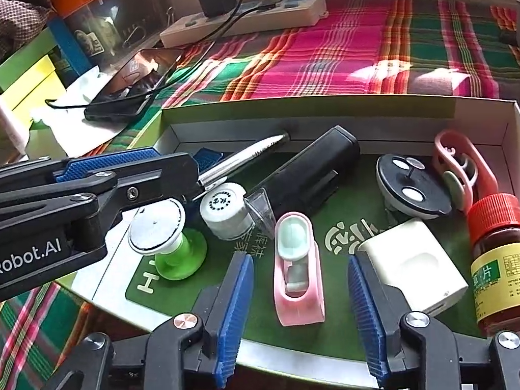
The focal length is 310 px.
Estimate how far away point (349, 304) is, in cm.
13.2
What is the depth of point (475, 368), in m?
0.061
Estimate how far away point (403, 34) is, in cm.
30.1
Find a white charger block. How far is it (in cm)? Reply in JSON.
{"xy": [408, 259], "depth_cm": 11.8}
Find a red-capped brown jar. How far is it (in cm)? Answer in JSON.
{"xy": [507, 276], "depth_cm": 9.3}
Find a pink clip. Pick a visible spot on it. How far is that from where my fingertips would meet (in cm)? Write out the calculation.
Where the fingertips would meet: at (299, 268), depth ≈ 12.9 cm
Pink clip: at (298, 308), depth ≈ 11.6 cm
Ahead = object depth − fingertip depth = 11.6 − 12.9 = -1.3 cm
Right of the fingertips ≈ -0.1 cm
Down from the fingertips ≈ 1.3 cm
Total distance = √(ahead² + right² + down²) = √((-1.3)² + (-0.1)² + 1.3²) = 1.8 cm
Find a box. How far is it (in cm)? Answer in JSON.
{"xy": [122, 285], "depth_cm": 16.0}
